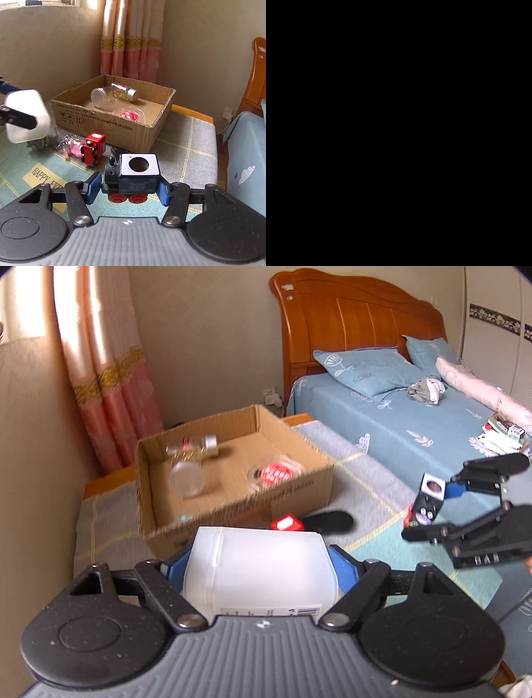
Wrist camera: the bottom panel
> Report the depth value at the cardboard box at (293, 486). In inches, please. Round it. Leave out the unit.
12
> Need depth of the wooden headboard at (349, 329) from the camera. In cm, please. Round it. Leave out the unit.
115
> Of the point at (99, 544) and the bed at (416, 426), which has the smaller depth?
point at (99, 544)
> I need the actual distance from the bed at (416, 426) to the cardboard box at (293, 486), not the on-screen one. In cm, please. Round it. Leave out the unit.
75
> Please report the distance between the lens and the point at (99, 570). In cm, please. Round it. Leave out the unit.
8
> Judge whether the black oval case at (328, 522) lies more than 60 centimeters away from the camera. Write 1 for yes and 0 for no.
0
